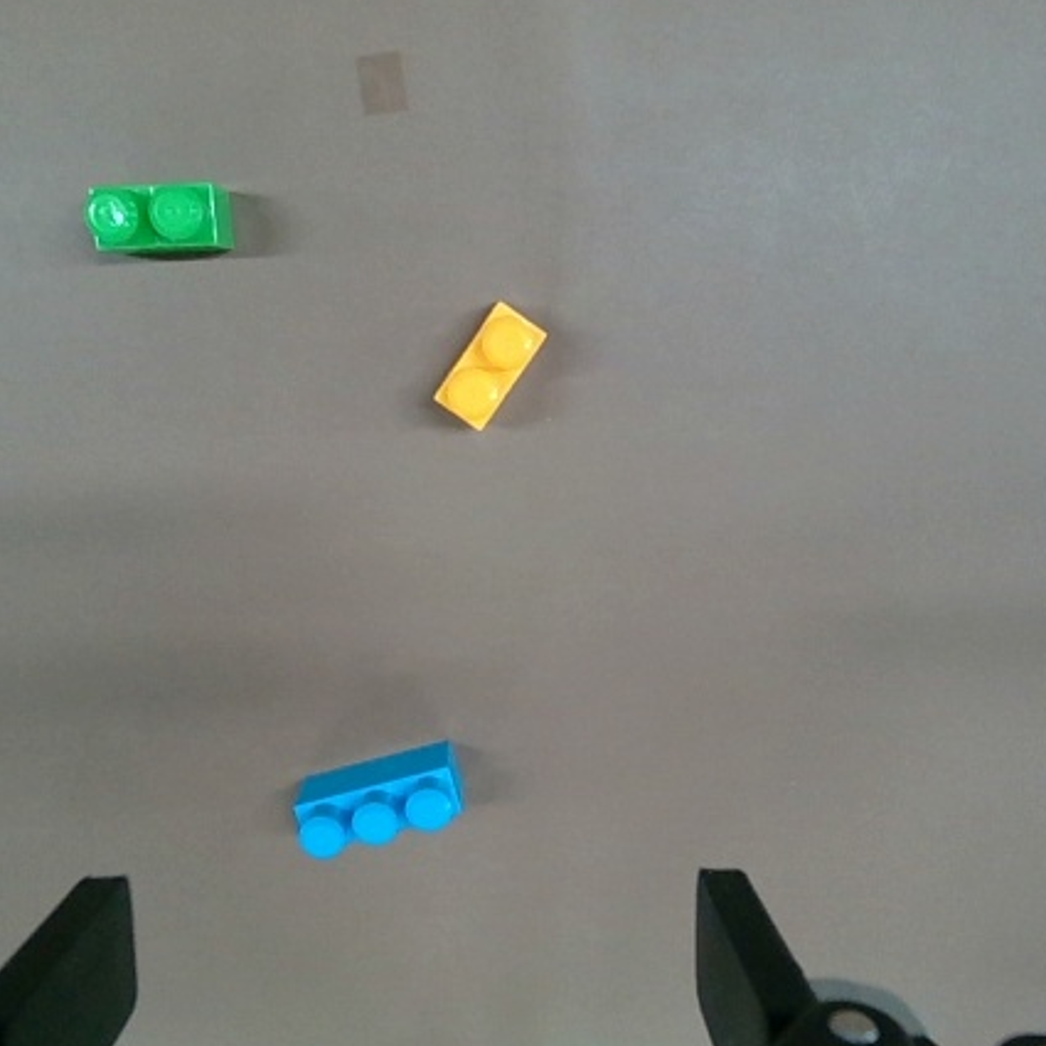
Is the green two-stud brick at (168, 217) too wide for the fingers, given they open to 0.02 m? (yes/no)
Yes
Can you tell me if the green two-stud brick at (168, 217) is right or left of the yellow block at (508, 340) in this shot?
Left
